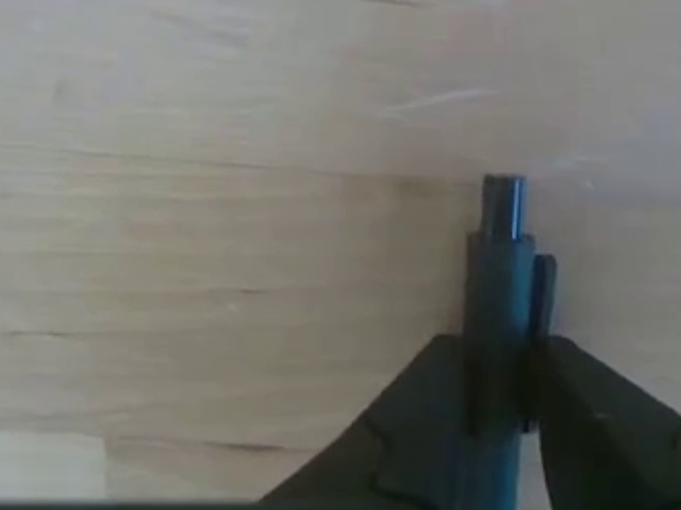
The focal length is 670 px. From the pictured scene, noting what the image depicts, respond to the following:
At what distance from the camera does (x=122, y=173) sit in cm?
9.7

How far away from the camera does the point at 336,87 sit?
0.093 m

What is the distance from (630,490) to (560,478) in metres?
0.025

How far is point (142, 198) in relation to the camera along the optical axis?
3.85 inches

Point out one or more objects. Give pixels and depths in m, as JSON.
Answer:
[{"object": "black pen", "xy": [500, 258], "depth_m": 0.093}, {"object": "clip", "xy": [505, 202], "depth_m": 0.093}]

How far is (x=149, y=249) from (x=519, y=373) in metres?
0.056

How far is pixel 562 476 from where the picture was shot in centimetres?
8.0

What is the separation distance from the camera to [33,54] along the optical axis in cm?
9.4

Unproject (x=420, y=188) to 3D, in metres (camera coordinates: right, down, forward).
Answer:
(0.012, -0.010, 0.095)

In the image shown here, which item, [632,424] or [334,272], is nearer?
[632,424]

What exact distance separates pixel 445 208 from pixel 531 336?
0.075ft

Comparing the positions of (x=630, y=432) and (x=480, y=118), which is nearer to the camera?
(x=630, y=432)

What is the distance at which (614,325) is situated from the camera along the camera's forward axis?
98 millimetres

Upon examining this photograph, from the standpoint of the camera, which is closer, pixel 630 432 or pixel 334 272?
pixel 630 432

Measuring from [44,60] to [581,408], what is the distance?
0.081 meters

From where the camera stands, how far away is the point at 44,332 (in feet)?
0.338

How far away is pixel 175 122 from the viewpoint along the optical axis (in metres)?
0.095

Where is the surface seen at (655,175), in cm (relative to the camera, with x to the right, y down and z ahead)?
(4.6, -1.2, 9.2)
